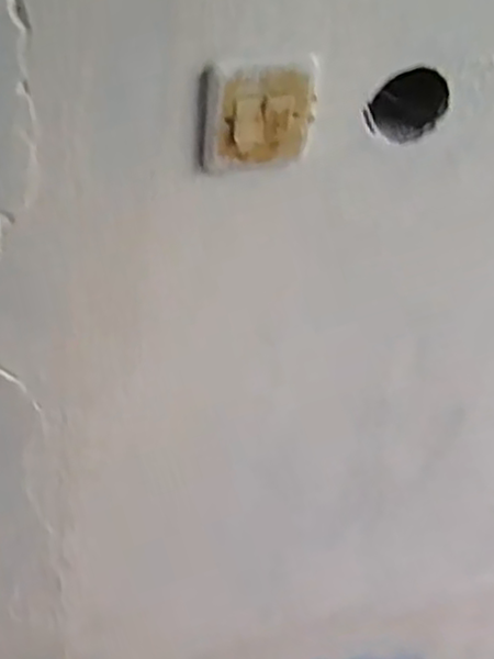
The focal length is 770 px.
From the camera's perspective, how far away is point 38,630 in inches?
33.11

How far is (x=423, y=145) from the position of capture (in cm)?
63.2

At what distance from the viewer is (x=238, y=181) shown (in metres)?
0.578

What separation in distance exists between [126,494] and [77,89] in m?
0.420

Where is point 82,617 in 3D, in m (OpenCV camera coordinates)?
(-0.187, 0.317, 0.863)

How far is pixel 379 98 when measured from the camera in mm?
606

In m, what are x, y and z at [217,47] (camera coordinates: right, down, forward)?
(-0.022, -0.195, 0.519)

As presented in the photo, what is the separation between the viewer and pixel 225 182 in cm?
57.7

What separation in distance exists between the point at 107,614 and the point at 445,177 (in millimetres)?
588

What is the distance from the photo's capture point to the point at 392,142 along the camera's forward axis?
2.037 feet

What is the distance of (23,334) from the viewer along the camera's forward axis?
60.2 centimetres

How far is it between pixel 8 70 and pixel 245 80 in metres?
0.163

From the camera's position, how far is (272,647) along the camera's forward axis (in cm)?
102.8

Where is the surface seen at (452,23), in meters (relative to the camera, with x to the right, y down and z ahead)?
(0.146, -0.225, 0.575)

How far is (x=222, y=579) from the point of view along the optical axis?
2.961 ft
